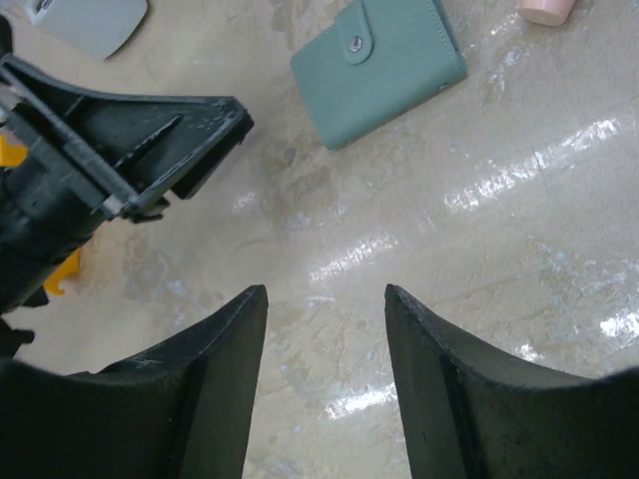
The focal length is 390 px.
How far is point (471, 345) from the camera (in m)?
0.089
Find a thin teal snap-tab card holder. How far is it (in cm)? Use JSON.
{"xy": [386, 55], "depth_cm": 24.7}
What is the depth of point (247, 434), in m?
0.117
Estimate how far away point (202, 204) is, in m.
0.368
